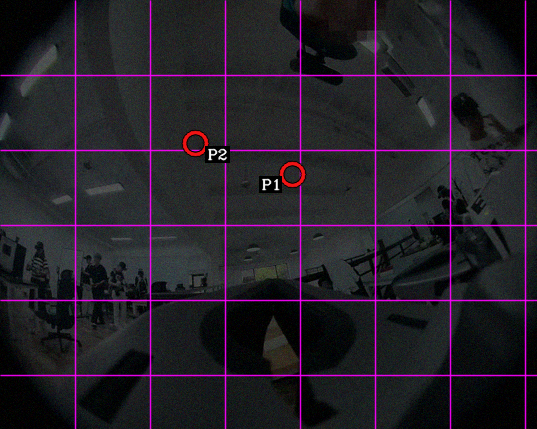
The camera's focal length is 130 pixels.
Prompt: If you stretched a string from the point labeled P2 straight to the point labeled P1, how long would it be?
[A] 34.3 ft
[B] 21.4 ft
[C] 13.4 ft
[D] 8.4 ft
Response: [D]

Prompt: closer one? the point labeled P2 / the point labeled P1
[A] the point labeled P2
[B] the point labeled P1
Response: [A]

